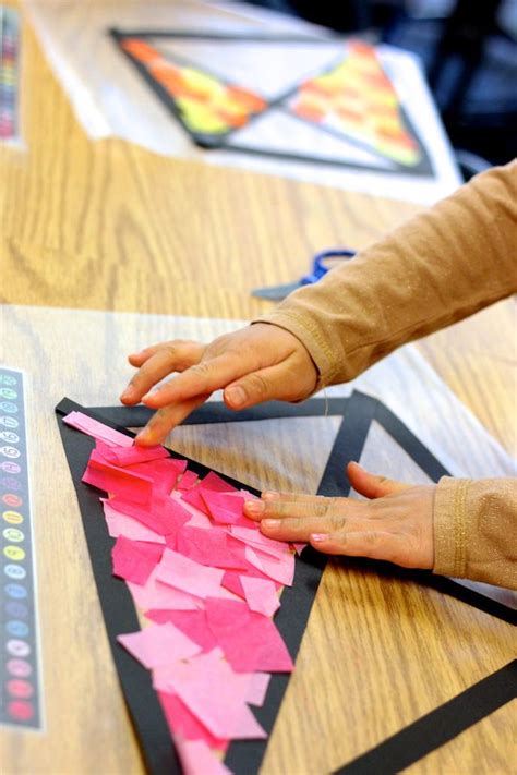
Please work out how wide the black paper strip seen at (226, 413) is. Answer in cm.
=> 1.3 cm.
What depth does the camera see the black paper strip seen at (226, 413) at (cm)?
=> 94.9 cm.
